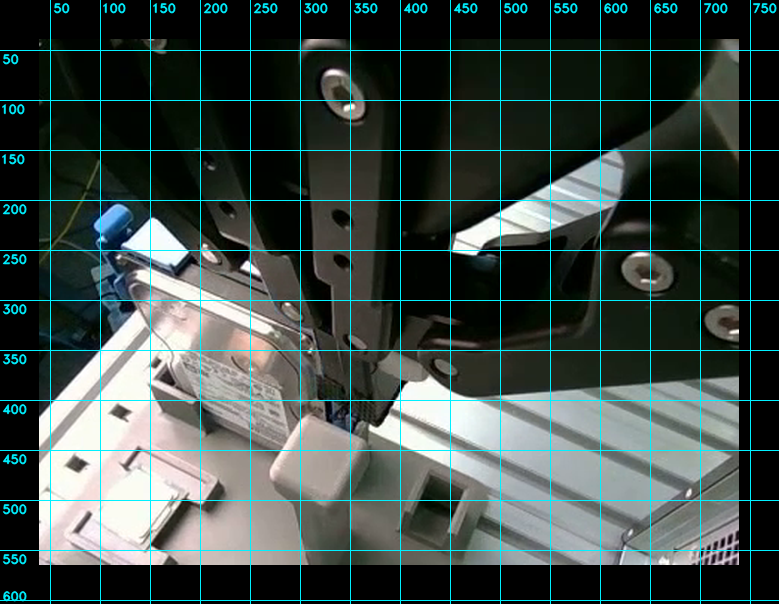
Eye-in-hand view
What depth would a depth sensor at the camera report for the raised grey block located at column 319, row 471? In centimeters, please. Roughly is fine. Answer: 21 centimeters
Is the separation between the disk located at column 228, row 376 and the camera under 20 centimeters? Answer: no
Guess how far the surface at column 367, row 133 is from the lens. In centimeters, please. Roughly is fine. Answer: 7 centimeters
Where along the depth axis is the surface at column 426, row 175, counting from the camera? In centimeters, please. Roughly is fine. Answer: 8 centimeters
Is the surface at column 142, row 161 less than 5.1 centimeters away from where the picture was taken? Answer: no
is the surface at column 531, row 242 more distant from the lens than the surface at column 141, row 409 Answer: no
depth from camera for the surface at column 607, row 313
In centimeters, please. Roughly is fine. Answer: 8 centimeters
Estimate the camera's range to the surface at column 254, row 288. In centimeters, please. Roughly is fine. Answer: 24 centimeters
